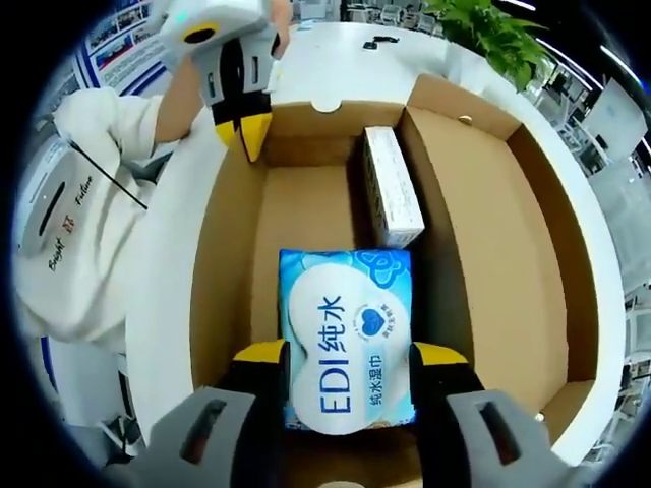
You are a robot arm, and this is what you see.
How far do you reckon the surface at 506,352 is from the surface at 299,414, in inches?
I get 5.1 in.
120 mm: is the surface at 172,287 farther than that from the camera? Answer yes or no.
yes
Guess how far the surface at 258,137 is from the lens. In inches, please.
Close to 6.5 in.
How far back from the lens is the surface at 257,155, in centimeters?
The camera is 18.2 cm from the surface at 257,155.
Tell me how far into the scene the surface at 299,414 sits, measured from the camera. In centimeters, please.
Close to 9.7 cm.
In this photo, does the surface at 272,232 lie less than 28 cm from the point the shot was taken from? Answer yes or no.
yes
